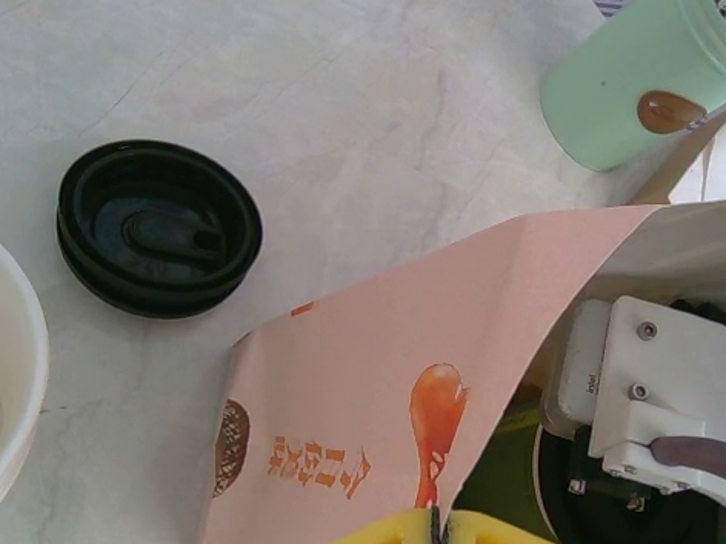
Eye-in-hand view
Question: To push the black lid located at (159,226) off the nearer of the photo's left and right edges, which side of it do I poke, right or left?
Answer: right

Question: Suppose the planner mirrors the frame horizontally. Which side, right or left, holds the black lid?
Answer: right

